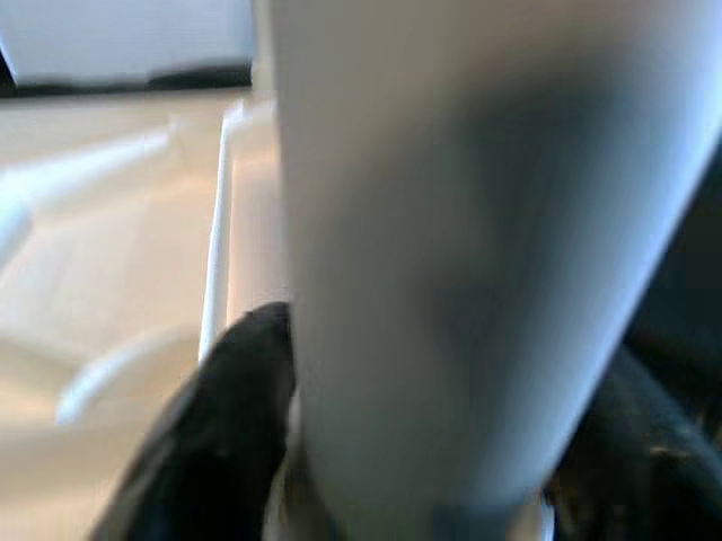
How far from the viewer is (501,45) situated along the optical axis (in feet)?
0.130

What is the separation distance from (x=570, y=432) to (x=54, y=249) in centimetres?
22.2

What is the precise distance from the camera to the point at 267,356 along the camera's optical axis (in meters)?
0.071

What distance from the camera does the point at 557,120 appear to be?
42 mm

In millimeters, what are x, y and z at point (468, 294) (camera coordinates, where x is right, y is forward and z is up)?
(12, 49, -3)

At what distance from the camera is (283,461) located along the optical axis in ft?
0.220

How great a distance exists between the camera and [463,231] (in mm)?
46

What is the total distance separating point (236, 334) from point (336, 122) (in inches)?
1.66

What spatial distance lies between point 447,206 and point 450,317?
1.3 cm

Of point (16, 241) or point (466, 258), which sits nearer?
point (466, 258)

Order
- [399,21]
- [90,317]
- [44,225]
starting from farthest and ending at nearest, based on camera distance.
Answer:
1. [44,225]
2. [90,317]
3. [399,21]

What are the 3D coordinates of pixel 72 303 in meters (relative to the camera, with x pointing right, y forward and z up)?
(-0.108, 0.168, -0.014)

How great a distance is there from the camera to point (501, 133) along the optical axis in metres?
0.042

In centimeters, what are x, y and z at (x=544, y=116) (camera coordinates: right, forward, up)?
(1.7, 4.2, 1.4)

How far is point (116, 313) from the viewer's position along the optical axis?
0.161 m

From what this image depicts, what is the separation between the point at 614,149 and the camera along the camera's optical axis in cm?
4.5

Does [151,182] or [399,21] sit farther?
[151,182]

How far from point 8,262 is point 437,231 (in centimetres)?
21.9

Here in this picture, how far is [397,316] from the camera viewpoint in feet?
0.175

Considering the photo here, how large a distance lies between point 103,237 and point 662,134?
22.6 cm

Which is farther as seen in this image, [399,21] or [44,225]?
[44,225]

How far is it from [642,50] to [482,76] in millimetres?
16

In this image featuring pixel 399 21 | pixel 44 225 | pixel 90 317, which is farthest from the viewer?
pixel 44 225
